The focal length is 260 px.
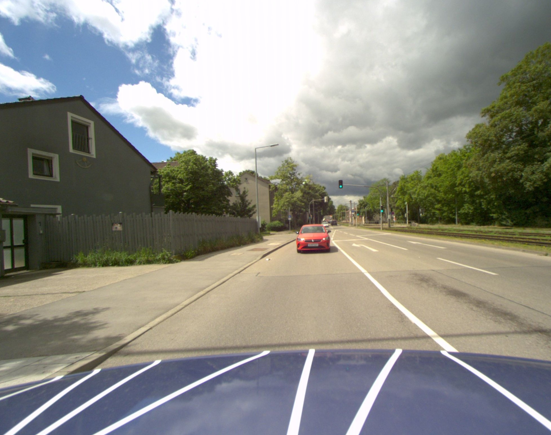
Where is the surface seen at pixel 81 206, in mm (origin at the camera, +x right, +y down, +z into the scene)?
(-10351, -603, 15832)

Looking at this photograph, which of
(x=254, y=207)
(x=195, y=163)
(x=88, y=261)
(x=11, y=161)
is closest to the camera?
(x=88, y=261)

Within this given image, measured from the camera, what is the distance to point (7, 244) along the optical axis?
1057 cm

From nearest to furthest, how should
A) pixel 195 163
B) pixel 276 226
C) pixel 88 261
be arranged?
pixel 88 261 → pixel 195 163 → pixel 276 226

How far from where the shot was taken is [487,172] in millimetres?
24366

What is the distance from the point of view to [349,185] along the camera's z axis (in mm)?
30678

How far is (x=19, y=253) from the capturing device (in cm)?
1089

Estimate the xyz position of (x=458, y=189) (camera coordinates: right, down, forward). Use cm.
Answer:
(2676, -416, 3381)

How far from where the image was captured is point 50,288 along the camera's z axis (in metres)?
8.26

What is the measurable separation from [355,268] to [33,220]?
39.8 feet

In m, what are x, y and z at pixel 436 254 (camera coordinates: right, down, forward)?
(7.18, 1.63, 10.44)

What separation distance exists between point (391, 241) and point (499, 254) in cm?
833

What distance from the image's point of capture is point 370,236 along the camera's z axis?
75.5ft

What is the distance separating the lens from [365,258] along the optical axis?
10668mm

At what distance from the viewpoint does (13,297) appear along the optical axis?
7548 mm

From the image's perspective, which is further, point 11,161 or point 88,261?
point 11,161

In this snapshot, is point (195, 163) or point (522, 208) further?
point (195, 163)

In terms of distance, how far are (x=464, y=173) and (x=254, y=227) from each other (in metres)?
29.8

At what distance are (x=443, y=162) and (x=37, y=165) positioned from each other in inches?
2056

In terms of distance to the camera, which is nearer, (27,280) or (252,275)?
(252,275)

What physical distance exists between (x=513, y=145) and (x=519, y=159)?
2.01 metres

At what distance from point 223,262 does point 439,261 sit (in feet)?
28.0

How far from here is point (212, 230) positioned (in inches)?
567
